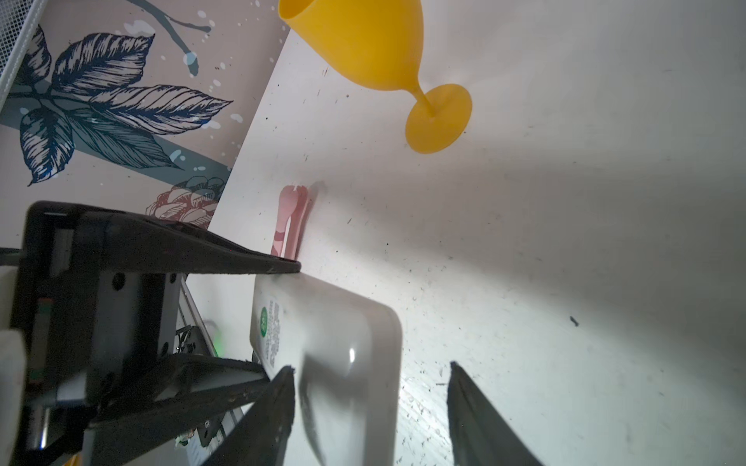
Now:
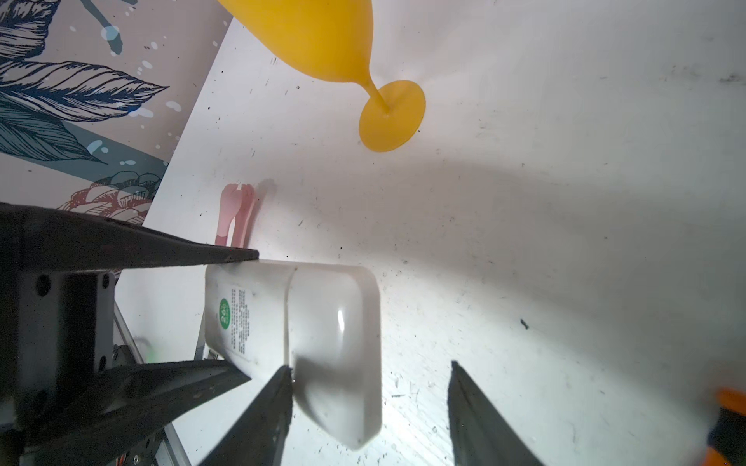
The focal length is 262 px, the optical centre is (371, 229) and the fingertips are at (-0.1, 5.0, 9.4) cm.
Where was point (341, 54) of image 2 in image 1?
[391, 65]
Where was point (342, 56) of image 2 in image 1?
[392, 66]
